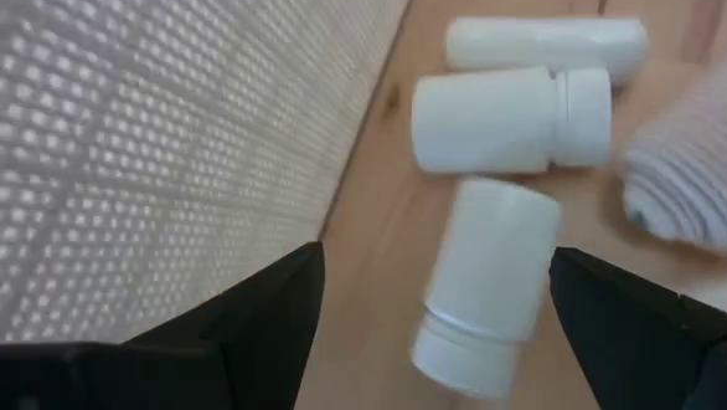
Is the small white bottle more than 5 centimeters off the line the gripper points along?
no
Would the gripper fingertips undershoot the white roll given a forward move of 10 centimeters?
no
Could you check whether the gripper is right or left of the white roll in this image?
left
